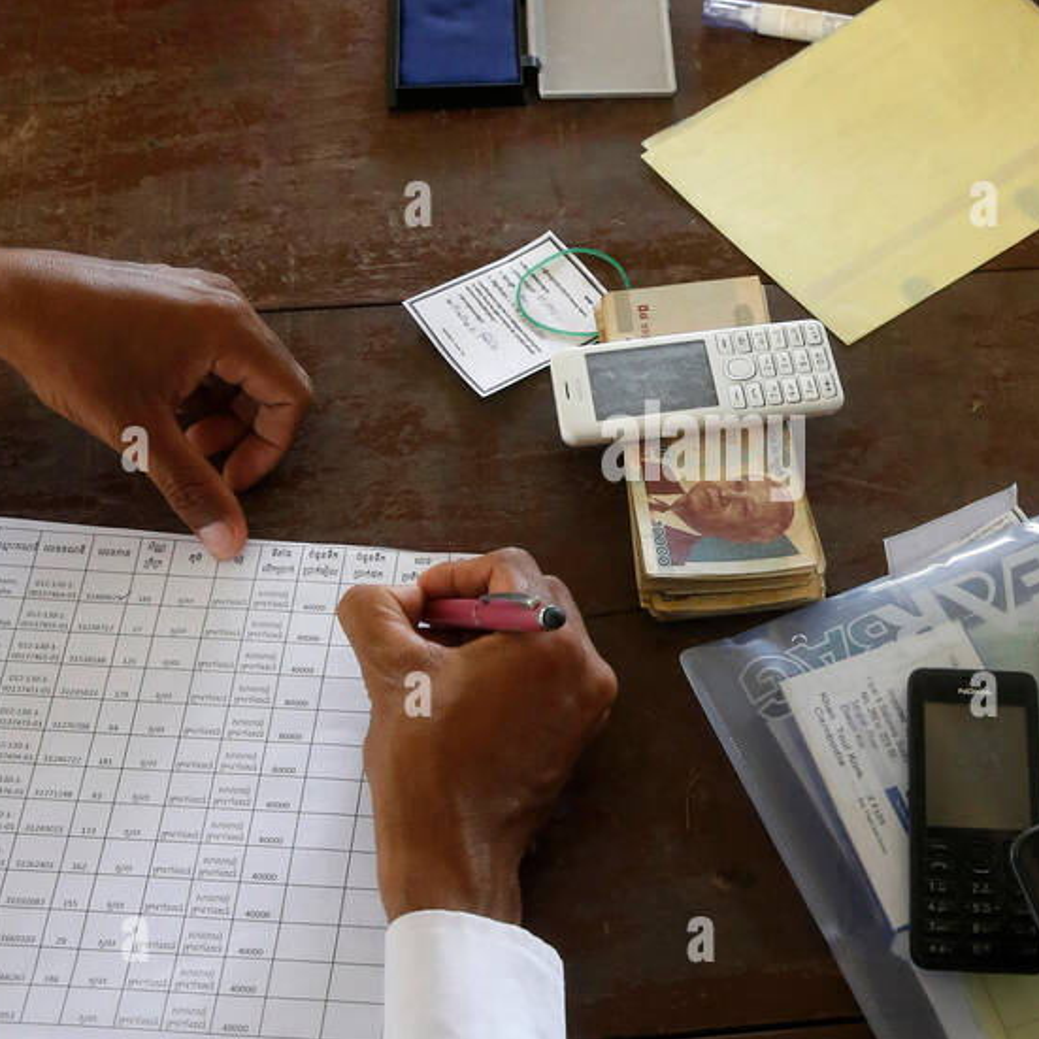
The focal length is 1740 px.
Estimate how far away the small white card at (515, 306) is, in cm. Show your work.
Edges: (437, 354), (595, 276)
Physical size ~ 11.0 cm
Size in the image = sqrt((595 - 437)**2 + (354 - 276)**2) = 176 px
Distance from the camera = focal length * physical size / size in the image = 1740 * 11.0 / 176 = 108.8 cm
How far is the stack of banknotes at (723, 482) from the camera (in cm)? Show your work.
Edges: (680, 285), (730, 617)
Physical size ~ 19.0 cm
Size in the image = sqrt((730 - 680)**2 + (617 - 285)**2) = 336 px
Distance from the camera = focal length * physical size / size in the image = 1740 * 19.0 / 336 = 98.4 cm
